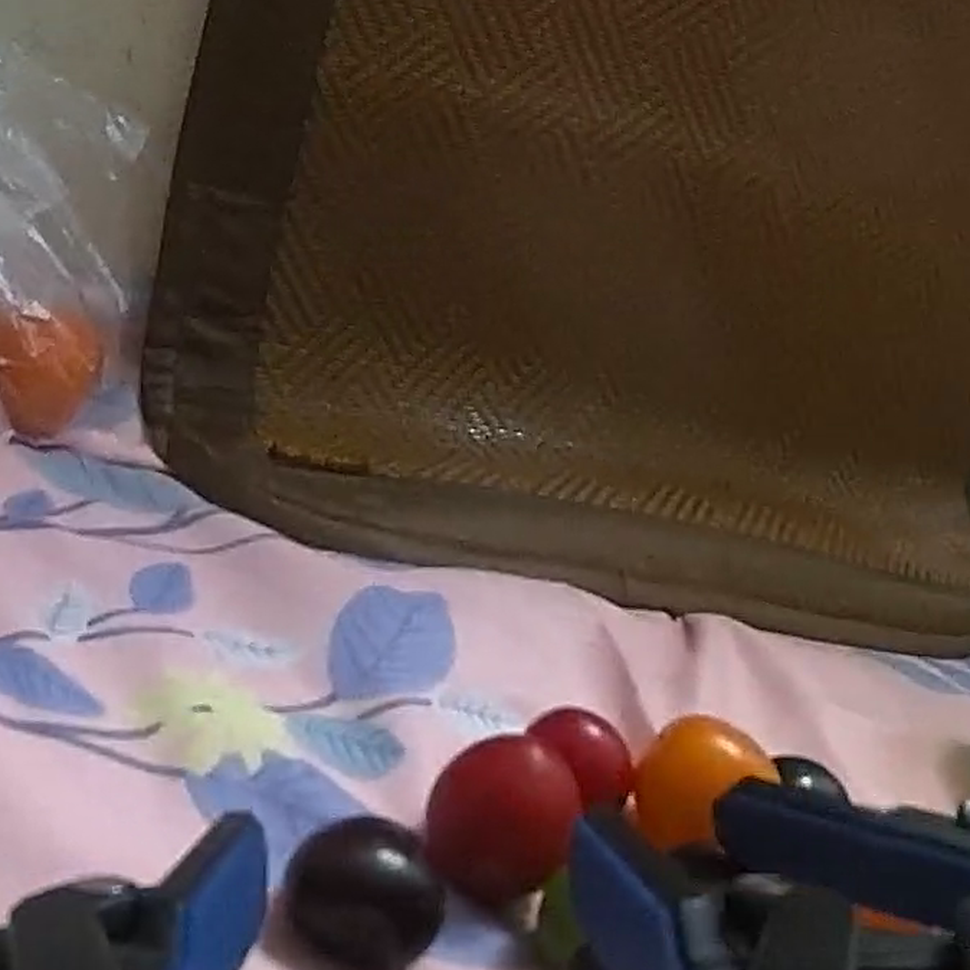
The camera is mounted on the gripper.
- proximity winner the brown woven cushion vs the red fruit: the red fruit
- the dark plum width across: 2.8 cm
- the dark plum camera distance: 16.6 cm
